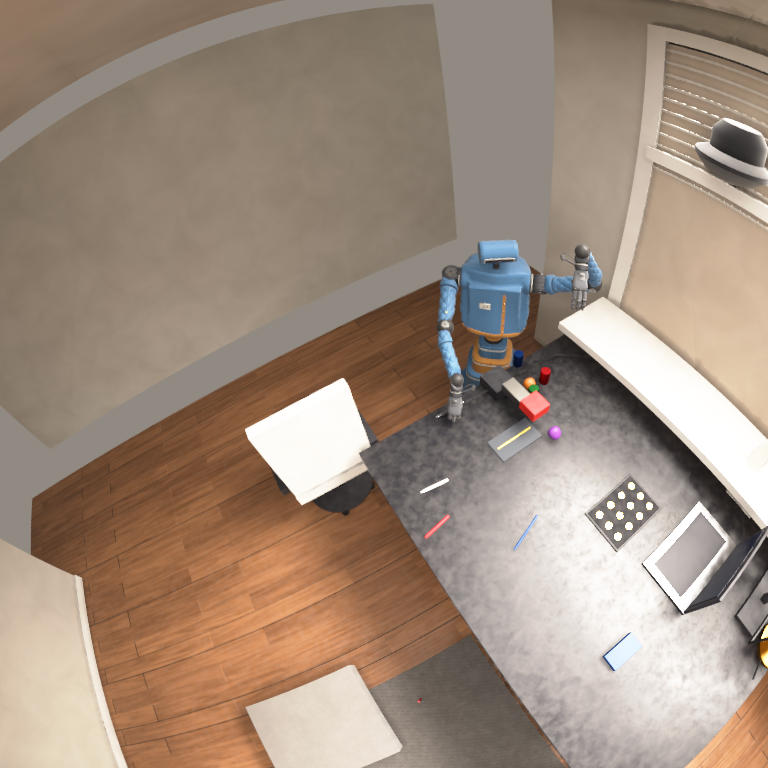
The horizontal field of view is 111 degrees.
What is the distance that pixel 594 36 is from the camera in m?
1.280

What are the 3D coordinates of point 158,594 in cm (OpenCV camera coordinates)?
(-170.1, 158.8, 236.0)

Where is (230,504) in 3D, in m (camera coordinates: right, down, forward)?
(-1.180, 0.926, 2.796)

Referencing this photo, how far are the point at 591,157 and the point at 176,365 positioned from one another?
412.2 centimetres

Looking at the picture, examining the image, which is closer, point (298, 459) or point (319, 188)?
point (298, 459)

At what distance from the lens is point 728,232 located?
126.2cm

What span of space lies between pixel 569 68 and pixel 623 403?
76.75 inches

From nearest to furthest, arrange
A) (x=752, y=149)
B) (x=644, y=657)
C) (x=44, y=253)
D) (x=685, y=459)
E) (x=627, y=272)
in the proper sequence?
(x=752, y=149) → (x=644, y=657) → (x=685, y=459) → (x=627, y=272) → (x=44, y=253)

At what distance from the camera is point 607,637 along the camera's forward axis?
1.247 metres

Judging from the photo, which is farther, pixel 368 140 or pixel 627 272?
pixel 368 140

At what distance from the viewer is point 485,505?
1755 mm

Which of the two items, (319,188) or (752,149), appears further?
(319,188)

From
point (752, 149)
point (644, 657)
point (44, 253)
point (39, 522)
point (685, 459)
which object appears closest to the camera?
point (752, 149)

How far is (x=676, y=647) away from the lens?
111.6cm

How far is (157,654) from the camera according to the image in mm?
2053

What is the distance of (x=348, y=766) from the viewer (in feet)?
4.713

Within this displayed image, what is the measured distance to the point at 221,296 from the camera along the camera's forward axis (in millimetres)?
3619

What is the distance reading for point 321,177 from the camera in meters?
3.318

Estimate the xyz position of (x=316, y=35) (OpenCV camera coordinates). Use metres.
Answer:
(-0.558, -2.882, 2.351)

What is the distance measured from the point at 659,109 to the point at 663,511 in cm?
193.7

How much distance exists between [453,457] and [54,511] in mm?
3977

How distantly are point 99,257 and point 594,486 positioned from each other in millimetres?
3974

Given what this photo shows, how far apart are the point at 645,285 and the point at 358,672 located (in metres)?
2.851
